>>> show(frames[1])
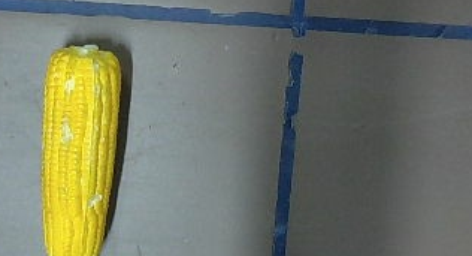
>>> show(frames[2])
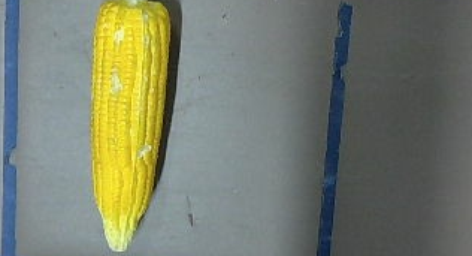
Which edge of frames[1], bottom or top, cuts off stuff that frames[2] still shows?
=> bottom
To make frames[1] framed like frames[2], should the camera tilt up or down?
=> down
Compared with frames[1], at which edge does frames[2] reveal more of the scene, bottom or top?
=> bottom
